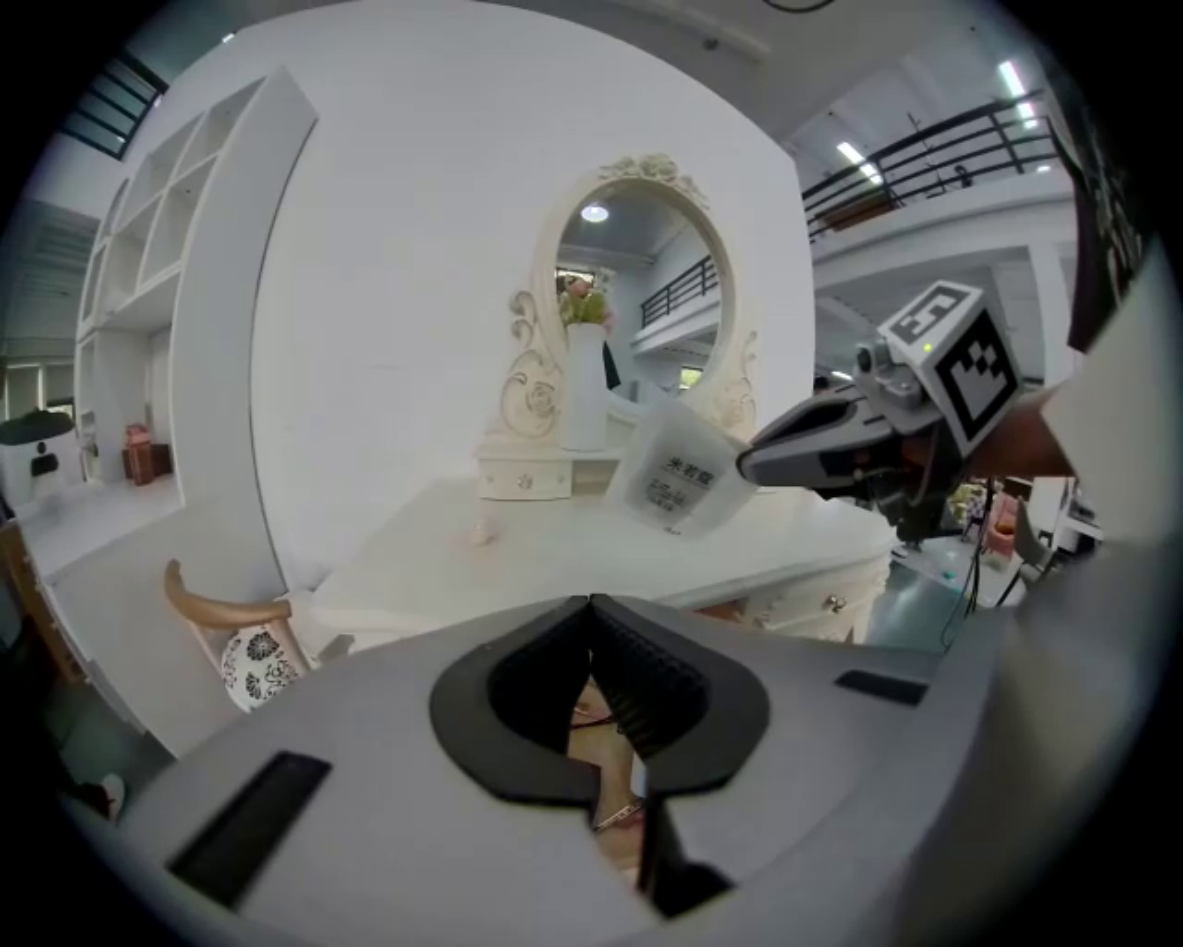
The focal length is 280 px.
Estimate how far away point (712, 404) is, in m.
0.671
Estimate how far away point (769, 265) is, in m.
0.633
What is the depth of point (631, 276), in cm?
60.2
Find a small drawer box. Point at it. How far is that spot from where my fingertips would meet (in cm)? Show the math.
Where the fingertips would meet: pixel (608, 594), depth ≈ 11.0 cm
Small drawer box: pixel (524, 478), depth ≈ 48.5 cm
Forward = object depth − fingertip depth = 48.5 − 11.0 = 37.5 cm
Right of the fingertips ≈ -12.4 cm
Down from the fingertips ≈ -3.3 cm
Total distance = √(forward² + right² + down²) = √(37.5² + (-12.4)² + (-3.3)²) = 39.6 cm
